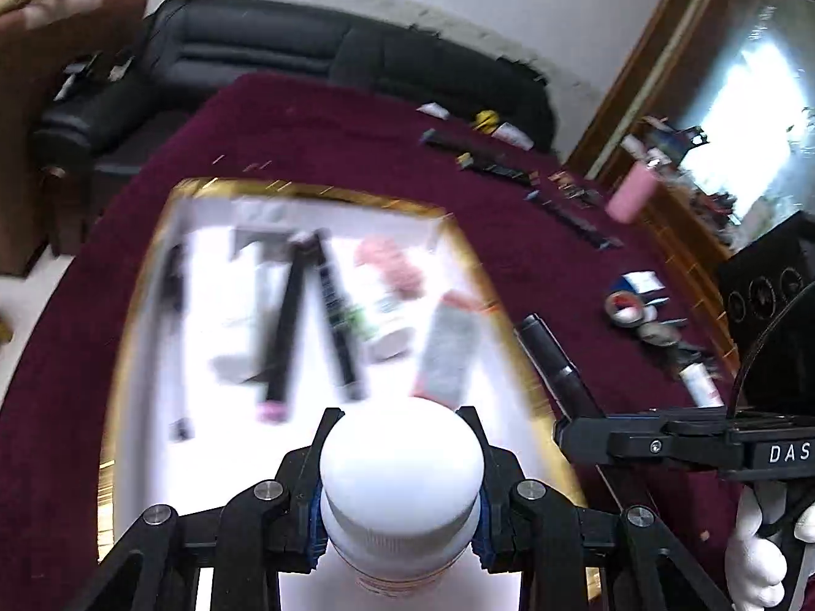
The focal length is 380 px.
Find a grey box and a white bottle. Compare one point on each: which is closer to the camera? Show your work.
Grey box: at (447, 352), depth ≈ 23.4 cm
White bottle: at (402, 499), depth ≈ 6.8 cm
Compare the depths: 6.8 < 23.4
Answer: white bottle
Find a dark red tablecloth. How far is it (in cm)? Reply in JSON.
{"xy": [333, 131], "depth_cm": 45.2}
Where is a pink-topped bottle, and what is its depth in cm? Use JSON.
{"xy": [389, 272], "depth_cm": 26.6}
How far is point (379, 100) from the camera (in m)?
0.607
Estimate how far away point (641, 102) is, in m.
1.229
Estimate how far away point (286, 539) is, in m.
0.066
